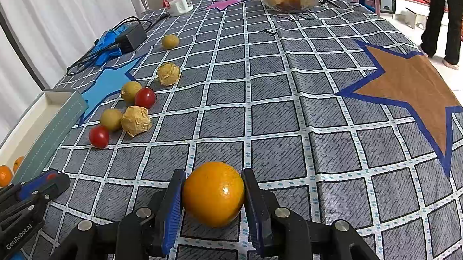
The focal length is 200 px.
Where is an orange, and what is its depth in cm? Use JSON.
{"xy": [214, 189], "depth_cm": 9.4}
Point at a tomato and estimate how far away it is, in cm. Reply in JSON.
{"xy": [98, 134], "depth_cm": 18.1}
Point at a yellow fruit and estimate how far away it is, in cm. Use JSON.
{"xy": [131, 88], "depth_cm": 21.8}
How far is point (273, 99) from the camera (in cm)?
17.1
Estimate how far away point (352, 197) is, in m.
0.10
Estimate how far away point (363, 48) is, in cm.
18.7
